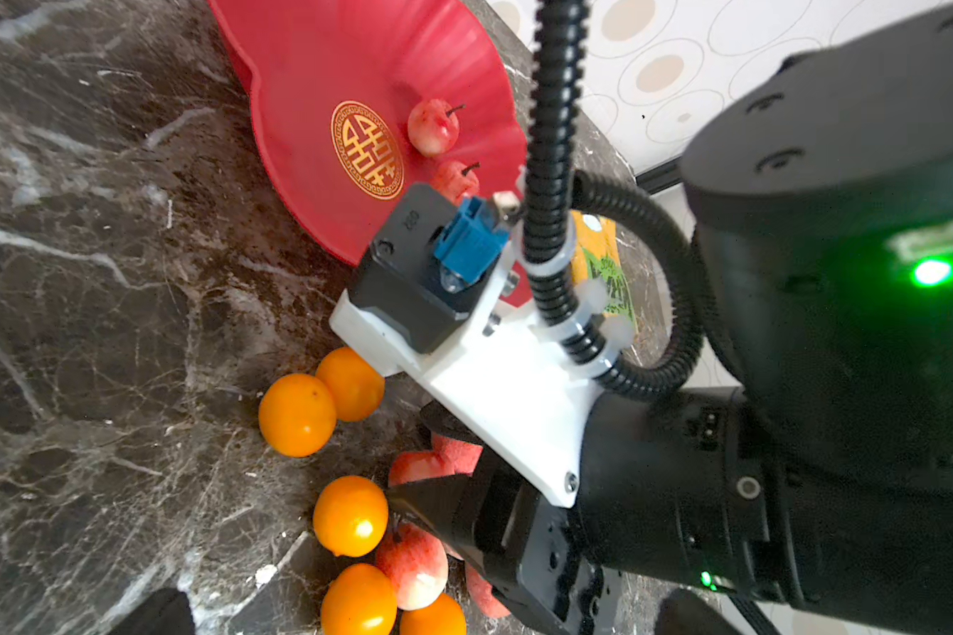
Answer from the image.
Measured only along the gripper's pointing direction, how far away from the fingertips is the red flower-shaped fruit bowl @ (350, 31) in cm? -> I'd say 29.7 centimeters.
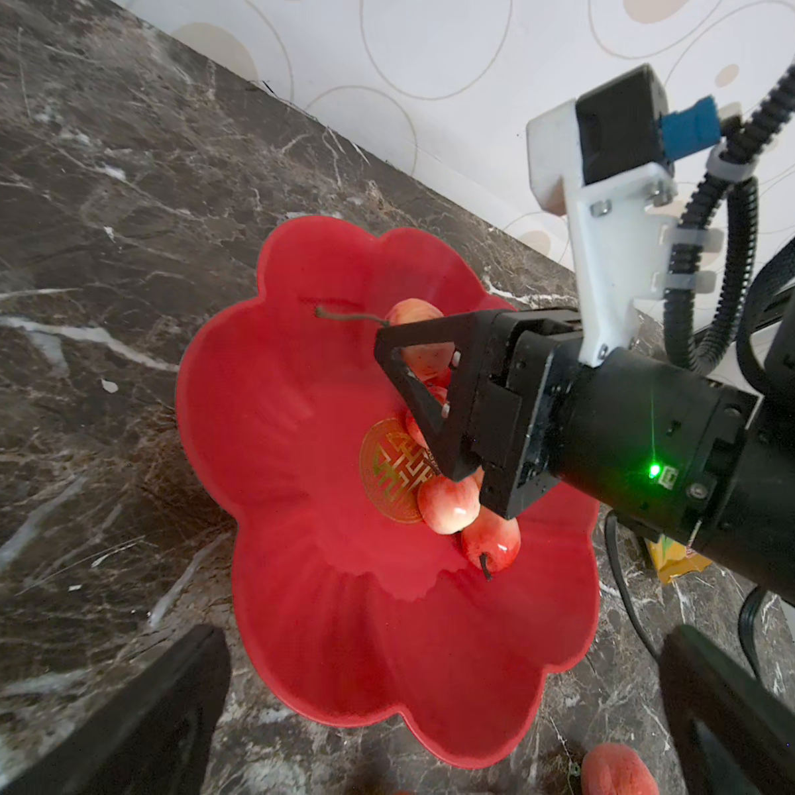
Measured only along the gripper's pointing direction, how far away from the fingertips is the red fruit bowl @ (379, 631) in cm? -> I'd say 7.4 centimeters.
